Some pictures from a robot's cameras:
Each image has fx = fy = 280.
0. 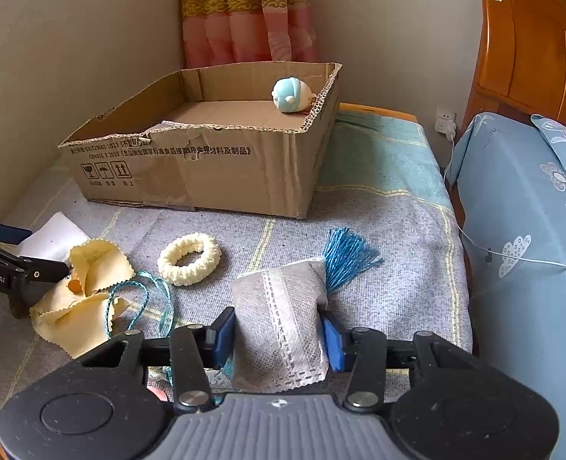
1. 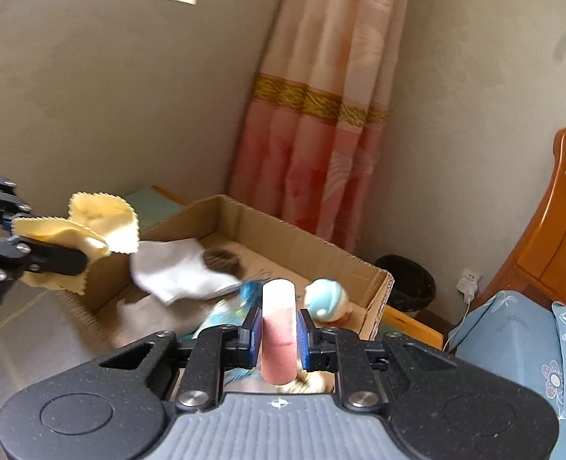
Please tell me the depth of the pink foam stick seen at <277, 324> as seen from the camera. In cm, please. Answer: 13.3 cm
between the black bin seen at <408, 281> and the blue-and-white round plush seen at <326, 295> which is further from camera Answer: the black bin
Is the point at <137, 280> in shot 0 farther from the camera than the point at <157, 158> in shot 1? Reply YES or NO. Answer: NO
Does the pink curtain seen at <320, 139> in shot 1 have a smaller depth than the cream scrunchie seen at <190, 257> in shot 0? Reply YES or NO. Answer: NO
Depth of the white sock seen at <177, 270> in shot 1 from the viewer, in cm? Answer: 31.5 cm
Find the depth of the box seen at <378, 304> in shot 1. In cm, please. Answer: 28.8 cm
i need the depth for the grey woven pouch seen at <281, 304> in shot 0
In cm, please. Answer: 13.0 cm
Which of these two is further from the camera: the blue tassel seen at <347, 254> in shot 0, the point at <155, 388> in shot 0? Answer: the blue tassel seen at <347, 254> in shot 0
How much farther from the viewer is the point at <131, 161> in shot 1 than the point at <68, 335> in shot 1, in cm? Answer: 23.6 cm
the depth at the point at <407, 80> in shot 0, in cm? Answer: 95.1 cm
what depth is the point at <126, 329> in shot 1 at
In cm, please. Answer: 23.9 cm
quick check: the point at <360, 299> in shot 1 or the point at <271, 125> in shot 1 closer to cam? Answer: the point at <360, 299> in shot 1
